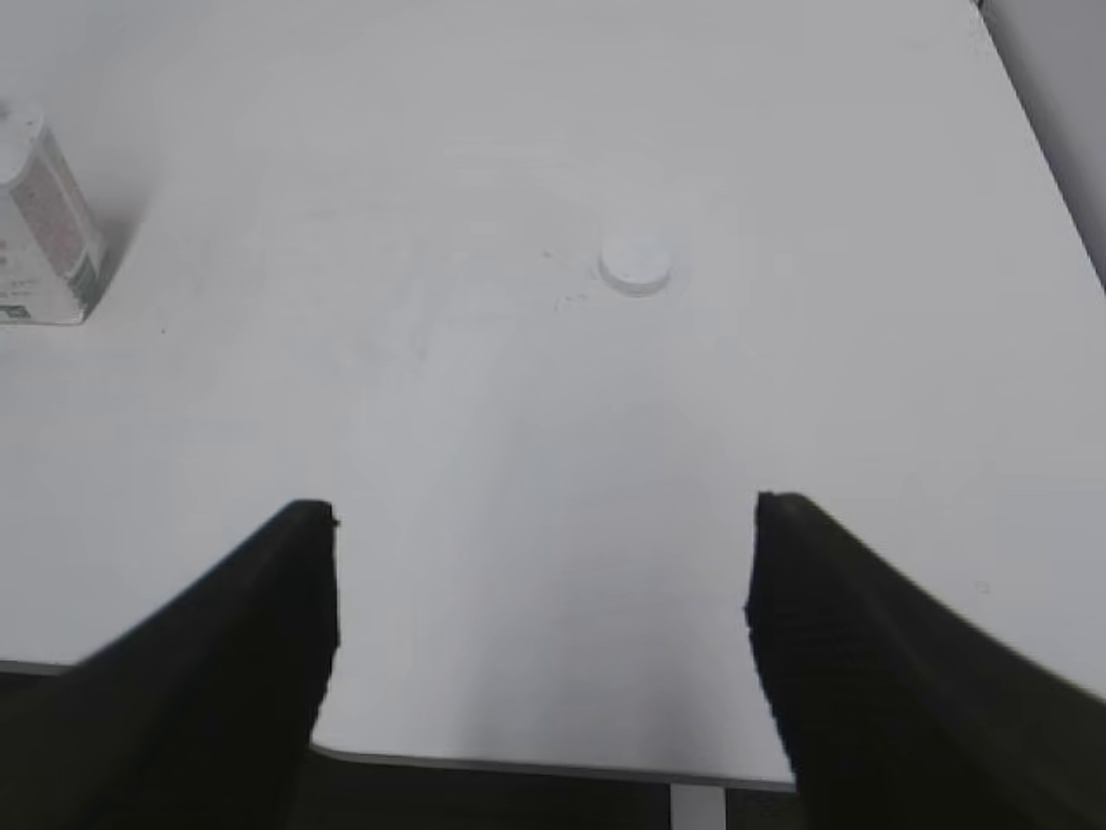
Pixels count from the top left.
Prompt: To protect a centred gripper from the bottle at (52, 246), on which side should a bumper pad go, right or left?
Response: Left.

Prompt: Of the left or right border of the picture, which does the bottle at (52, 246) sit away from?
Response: Right.

